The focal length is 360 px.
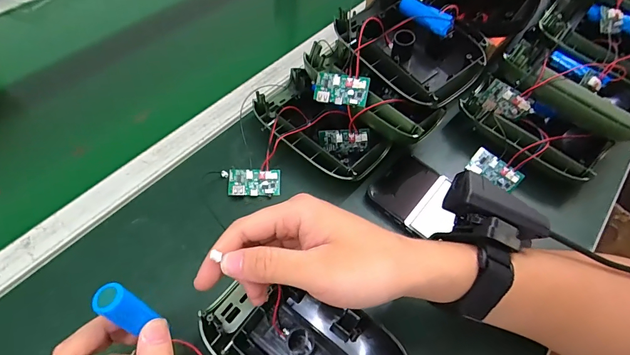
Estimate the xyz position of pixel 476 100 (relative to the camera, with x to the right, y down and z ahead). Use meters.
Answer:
(0.187, -0.089, 0.422)

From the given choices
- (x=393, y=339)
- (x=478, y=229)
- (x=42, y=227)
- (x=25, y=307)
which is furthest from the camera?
(x=42, y=227)

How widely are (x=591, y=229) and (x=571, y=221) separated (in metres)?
0.019

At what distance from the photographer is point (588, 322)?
0.895 ft

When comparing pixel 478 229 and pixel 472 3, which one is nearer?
pixel 478 229

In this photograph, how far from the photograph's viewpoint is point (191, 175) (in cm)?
40.3

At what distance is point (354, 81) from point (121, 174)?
0.901 feet

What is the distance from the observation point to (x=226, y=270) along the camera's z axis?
8.96 inches

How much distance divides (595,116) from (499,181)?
11.3 centimetres

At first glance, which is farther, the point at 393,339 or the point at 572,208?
the point at 572,208

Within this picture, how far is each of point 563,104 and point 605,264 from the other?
0.194 m

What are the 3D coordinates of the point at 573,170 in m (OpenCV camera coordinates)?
(0.276, -0.008, 0.389)

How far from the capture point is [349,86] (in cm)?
36.7

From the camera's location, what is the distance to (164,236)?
36.7 centimetres

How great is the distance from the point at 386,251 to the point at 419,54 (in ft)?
0.919

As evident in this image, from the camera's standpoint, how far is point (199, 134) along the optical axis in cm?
43.8

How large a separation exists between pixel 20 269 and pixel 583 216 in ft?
1.877

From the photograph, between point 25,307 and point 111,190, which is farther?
point 111,190

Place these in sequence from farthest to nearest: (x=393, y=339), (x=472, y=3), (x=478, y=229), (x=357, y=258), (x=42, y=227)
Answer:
(x=472, y=3)
(x=42, y=227)
(x=393, y=339)
(x=478, y=229)
(x=357, y=258)

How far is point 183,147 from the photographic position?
0.427m

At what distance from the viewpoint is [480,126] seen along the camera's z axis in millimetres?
425

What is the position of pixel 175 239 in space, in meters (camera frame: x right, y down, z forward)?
(-0.141, 0.062, 0.367)

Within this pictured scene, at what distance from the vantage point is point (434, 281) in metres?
0.235
